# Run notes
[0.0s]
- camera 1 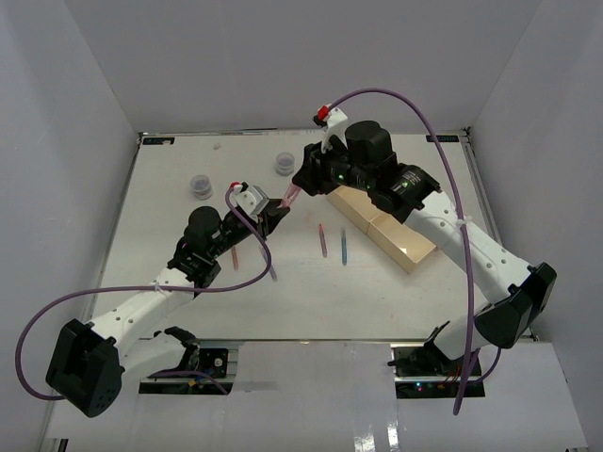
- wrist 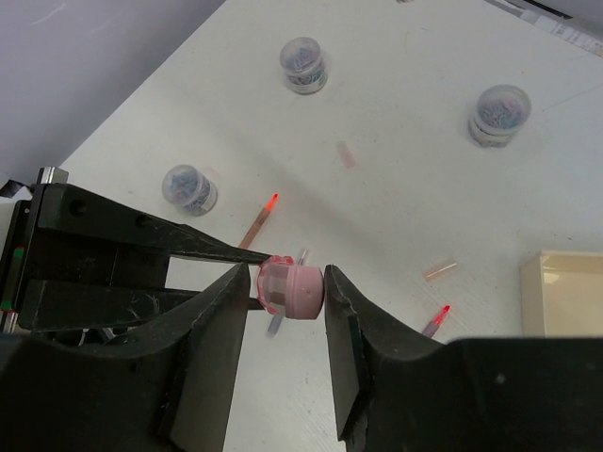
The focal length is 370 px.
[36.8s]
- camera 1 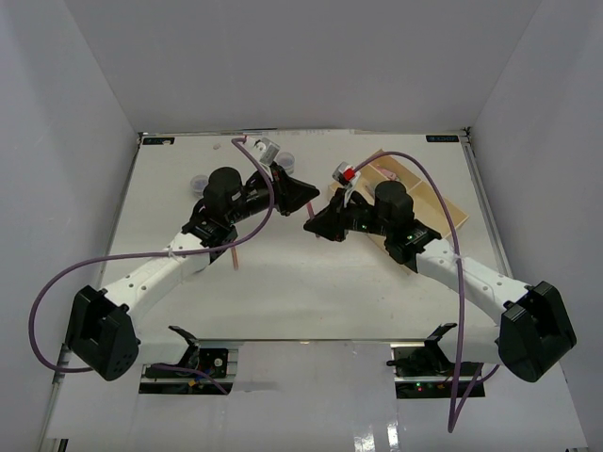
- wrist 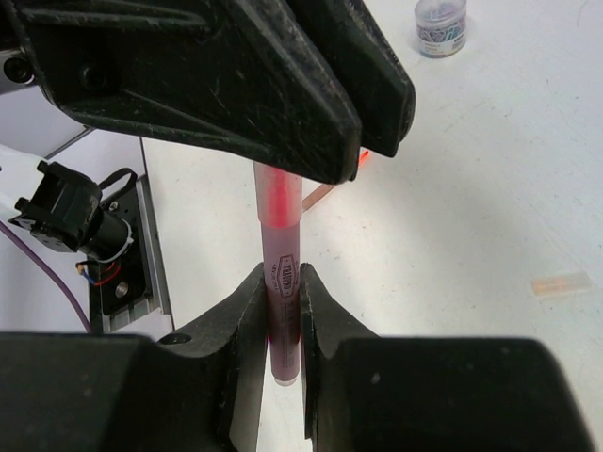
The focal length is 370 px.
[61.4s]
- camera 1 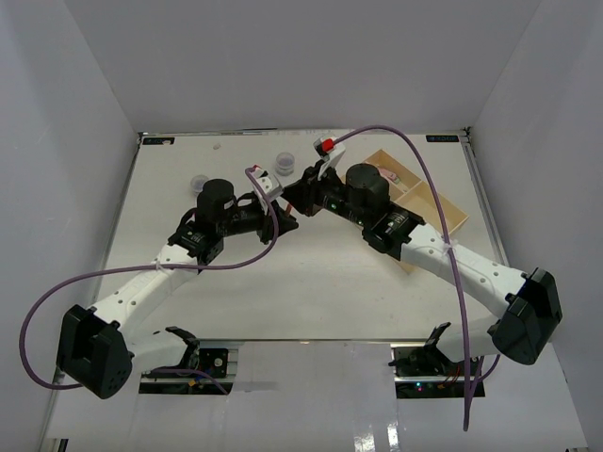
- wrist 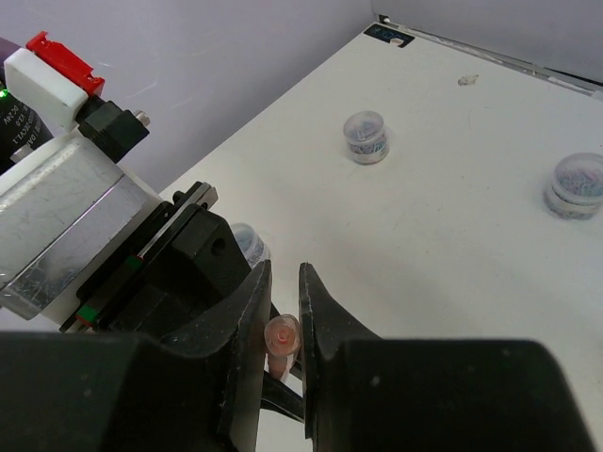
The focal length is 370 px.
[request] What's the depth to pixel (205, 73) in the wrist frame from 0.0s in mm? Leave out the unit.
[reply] 614
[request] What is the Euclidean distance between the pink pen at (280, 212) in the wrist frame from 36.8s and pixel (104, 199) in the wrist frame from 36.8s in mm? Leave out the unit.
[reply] 560
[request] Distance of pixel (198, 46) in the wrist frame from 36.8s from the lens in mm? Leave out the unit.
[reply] 70
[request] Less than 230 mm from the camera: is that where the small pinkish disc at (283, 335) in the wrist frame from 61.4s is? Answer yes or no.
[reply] Yes
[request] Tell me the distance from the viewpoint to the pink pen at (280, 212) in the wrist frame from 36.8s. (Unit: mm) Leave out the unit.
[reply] 95
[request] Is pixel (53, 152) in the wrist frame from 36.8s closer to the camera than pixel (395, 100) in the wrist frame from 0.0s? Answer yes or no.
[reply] No
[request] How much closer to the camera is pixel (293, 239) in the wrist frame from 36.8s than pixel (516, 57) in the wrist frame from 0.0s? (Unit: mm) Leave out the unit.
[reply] 382
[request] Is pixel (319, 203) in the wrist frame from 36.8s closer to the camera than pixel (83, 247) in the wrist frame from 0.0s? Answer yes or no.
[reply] No
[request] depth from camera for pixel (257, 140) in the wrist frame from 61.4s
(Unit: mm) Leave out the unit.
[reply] 667
